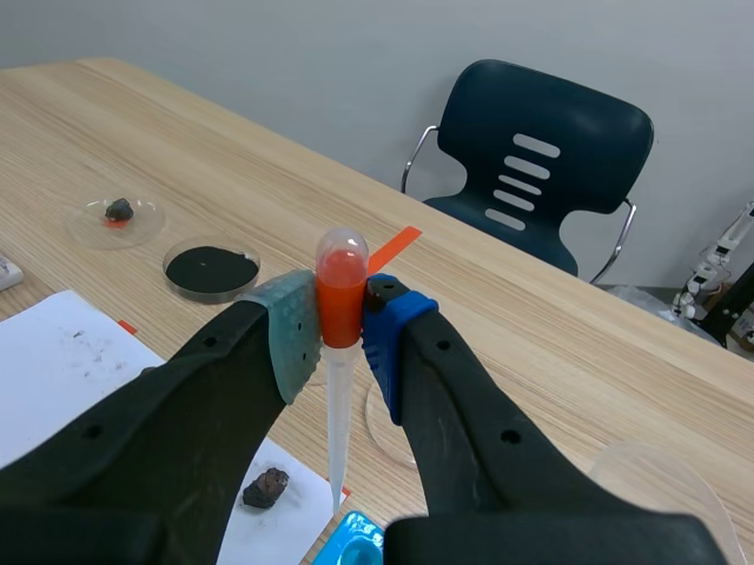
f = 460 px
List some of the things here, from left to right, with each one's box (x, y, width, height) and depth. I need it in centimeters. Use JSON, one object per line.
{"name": "white paper sheet", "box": [0, 291, 332, 274], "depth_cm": 34.4}
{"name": "white plastic device", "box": [0, 255, 24, 36], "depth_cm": 37.7}
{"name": "clear petri dish", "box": [65, 194, 100, 56], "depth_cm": 46.0}
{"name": "dark brown rock", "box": [105, 198, 29, 23], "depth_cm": 46.2}
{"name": "petri dish with black powder", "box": [163, 237, 97, 67], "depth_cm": 44.1}
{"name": "blue plastic object", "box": [239, 270, 83, 135], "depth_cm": 10.8}
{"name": "dark brown rock", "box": [243, 467, 47, 41], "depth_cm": 28.3}
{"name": "blue plastic object", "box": [362, 274, 76, 151], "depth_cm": 10.3}
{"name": "clear petri dish", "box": [365, 383, 51, 85], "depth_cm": 34.6}
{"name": "dark green plastic chair", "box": [402, 60, 252, 224], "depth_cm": 105.7}
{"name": "clear petri dish", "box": [589, 441, 158, 124], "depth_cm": 26.9}

